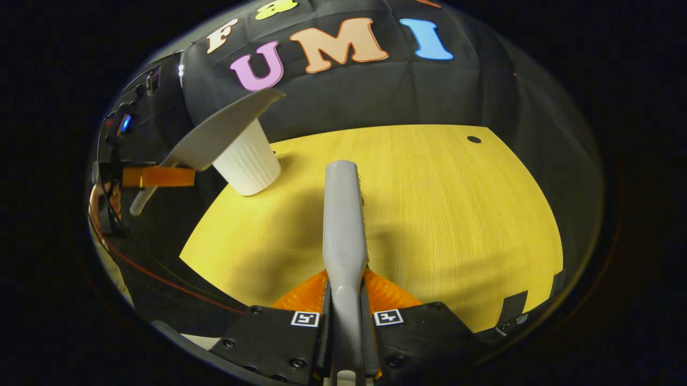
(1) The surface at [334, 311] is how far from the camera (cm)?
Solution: 8.5 centimetres
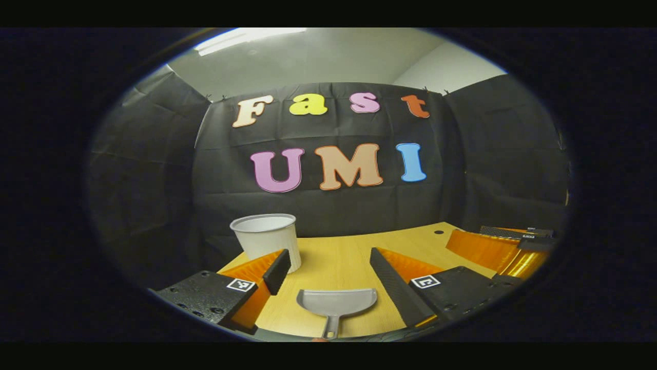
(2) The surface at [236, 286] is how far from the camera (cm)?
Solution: 6.1 centimetres
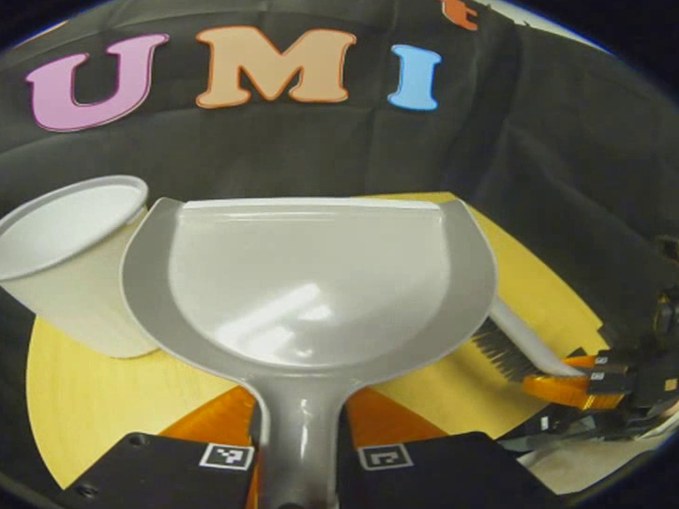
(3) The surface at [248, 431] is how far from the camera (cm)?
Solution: 8.2 centimetres
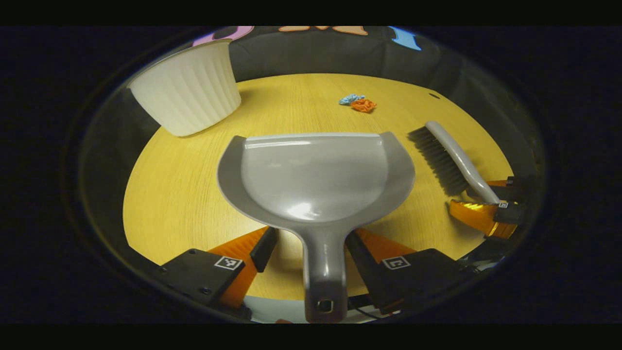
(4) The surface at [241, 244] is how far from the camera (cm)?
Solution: 10.1 centimetres
